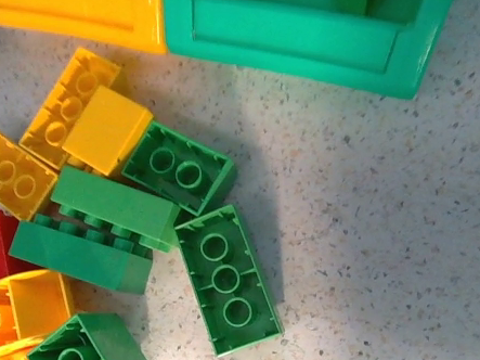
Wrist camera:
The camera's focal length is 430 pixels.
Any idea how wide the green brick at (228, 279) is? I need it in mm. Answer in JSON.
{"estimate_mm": 32}
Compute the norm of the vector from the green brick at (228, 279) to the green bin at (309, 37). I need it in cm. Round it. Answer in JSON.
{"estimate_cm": 11}
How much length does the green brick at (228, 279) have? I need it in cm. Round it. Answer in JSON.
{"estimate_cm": 6}
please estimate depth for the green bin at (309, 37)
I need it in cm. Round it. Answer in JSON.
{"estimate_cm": 18}
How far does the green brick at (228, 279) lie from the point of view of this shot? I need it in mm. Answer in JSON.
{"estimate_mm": 201}
